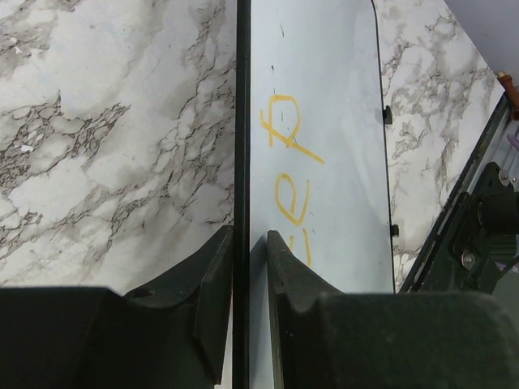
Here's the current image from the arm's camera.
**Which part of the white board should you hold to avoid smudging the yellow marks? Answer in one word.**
Edge

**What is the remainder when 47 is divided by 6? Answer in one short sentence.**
The remainder is 5.

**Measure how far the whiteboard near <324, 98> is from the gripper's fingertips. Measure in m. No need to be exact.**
0.14 m

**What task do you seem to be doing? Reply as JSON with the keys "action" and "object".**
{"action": "gripping or moving by the edge", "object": "white board with yellow marks"}

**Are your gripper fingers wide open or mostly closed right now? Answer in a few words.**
Mostly closed.

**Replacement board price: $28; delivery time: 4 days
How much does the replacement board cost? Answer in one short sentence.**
The replacement board costs $28.

